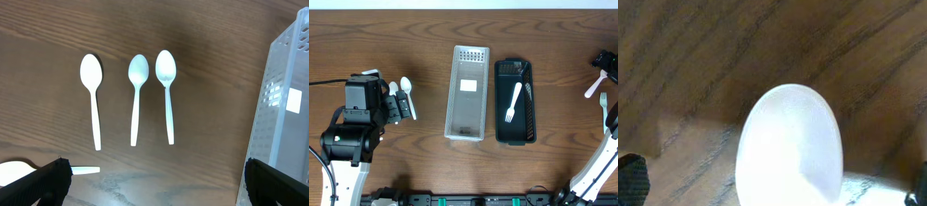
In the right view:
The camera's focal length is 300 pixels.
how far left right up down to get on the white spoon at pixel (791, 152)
It needs 4 mm to the right and 9 mm up.
